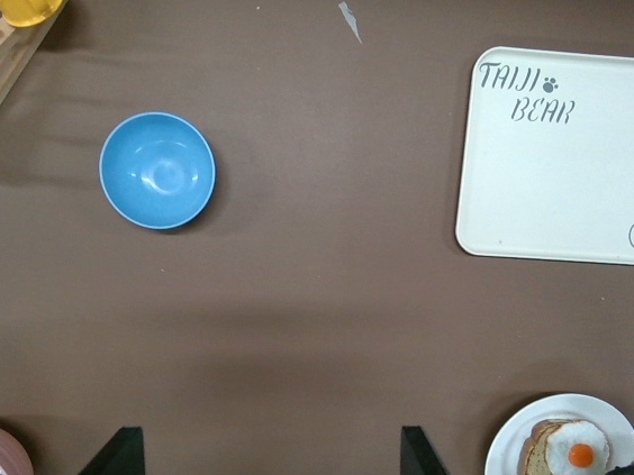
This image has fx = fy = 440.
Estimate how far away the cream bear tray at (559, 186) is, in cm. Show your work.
Actual size ≈ 26.6 cm
Edge pixels: (556, 258), (568, 53)
Size in pixels = √((568 − 556)² + (258 − 53)²) = 205 px
Depth = focal length × actual size / size in pixels = 440 × 26.6 / 205 = 57.1 cm
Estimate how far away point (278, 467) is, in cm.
61.8
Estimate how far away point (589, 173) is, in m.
0.576
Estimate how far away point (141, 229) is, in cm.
56.8
